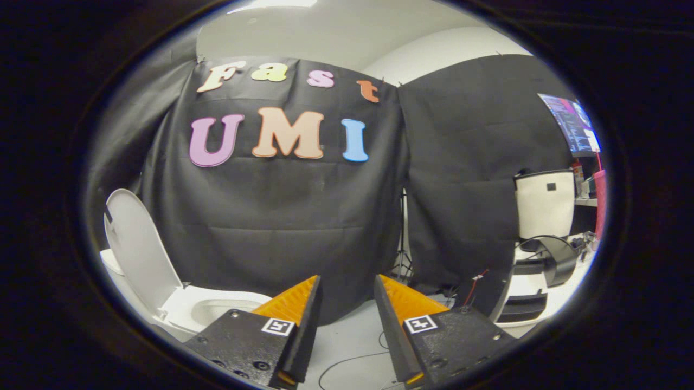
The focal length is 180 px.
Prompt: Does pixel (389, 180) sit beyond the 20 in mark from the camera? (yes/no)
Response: yes

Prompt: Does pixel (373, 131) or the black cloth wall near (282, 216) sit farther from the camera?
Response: pixel (373, 131)

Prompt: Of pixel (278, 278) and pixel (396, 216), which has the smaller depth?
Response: pixel (278, 278)

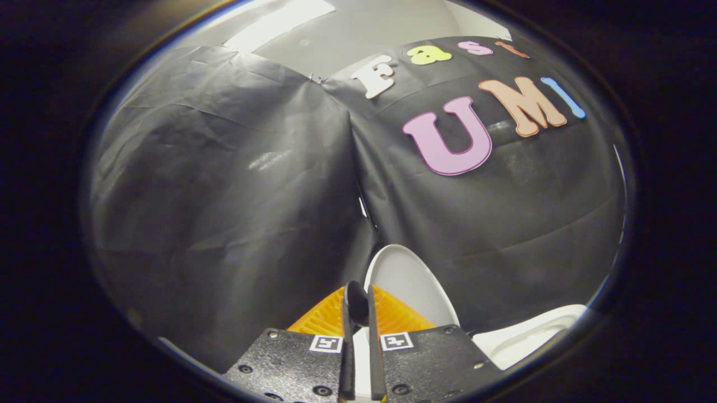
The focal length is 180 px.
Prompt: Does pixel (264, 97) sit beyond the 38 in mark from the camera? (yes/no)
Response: no

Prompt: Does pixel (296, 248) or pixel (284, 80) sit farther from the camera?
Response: pixel (284, 80)

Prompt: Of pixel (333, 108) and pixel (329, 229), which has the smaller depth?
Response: pixel (329, 229)

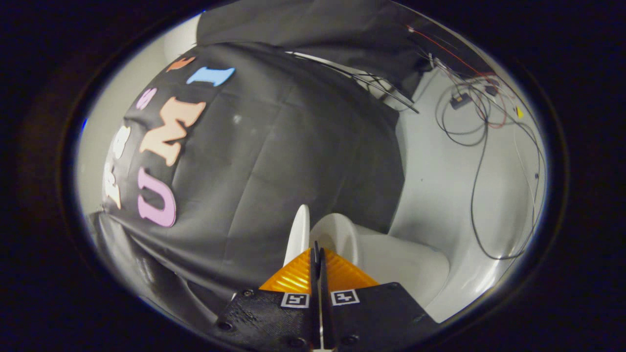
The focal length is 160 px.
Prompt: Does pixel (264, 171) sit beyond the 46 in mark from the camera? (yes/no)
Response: no

